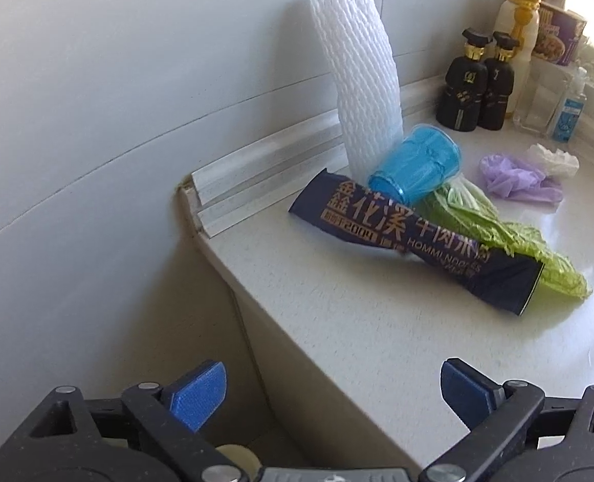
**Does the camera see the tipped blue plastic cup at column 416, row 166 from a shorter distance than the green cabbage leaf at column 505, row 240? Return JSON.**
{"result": false}

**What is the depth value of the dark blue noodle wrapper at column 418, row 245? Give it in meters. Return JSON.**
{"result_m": 0.275}

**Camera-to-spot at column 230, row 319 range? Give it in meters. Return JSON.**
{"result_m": 0.436}

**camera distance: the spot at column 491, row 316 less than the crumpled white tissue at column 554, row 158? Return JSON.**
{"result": true}

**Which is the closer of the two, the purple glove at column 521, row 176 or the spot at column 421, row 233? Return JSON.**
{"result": "spot at column 421, row 233"}

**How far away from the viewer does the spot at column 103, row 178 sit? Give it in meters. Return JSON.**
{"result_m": 0.244}

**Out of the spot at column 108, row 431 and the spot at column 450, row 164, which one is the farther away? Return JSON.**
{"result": "spot at column 450, row 164"}

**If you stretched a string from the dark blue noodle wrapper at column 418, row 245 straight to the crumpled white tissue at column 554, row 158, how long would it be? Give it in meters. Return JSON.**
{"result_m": 0.243}

